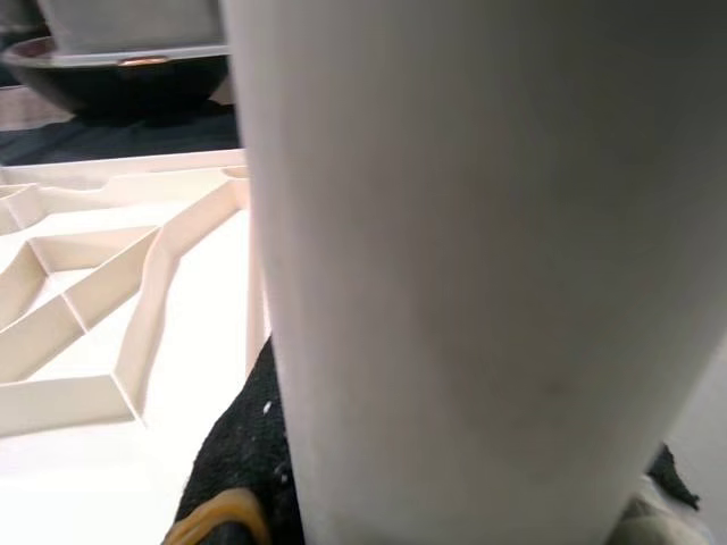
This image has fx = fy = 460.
What is the distance between the camera and the point at <662, 231> in cm? A rough figure will do.

4

Does the point at <569, 348> fall at a range of less than 3.7 centimetres from the camera?

no

Estimate how far from the lens the leg at <454, 283> is. (in cm) A rough figure will do.

5

distance from camera to the point at <432, 487> in cm? A rough figure will do.

6

depth check: the point at <25, 229> beyond the point at <259, 369>?

yes

Depth reading at the point at <317, 388> in cm? A rough figure will do.

6

